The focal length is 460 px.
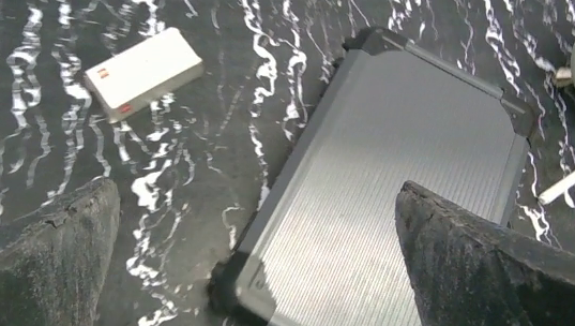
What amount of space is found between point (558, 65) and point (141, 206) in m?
0.577

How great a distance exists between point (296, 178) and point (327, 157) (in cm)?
3.6

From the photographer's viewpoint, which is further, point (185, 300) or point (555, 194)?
point (555, 194)

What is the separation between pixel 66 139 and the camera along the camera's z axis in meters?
0.479

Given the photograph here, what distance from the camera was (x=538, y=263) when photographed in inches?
3.28

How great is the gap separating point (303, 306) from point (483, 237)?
0.975ft

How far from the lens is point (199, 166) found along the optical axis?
499 mm

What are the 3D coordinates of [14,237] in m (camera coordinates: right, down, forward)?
(-0.055, 0.015, 0.091)

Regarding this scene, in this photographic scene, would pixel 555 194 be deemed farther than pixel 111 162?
Yes

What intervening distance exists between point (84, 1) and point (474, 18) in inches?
20.49

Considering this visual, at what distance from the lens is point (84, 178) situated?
470 millimetres

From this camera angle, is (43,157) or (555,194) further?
(555,194)

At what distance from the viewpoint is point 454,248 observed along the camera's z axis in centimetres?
10.7

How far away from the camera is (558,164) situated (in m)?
0.588

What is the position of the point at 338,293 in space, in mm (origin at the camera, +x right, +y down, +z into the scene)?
(41, 105, 386)

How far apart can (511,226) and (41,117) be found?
0.539m

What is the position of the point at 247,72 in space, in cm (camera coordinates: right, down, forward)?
(-4.8, -10.9, 54.9)

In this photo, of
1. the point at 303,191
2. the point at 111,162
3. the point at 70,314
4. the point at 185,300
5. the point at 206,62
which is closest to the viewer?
the point at 70,314

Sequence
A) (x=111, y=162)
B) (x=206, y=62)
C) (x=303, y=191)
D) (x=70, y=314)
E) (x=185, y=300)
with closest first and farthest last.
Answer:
(x=70, y=314)
(x=303, y=191)
(x=185, y=300)
(x=111, y=162)
(x=206, y=62)

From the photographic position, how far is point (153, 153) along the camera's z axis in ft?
1.618

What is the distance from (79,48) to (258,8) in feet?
0.737

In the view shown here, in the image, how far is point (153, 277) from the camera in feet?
1.485

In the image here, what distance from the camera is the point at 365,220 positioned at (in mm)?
411
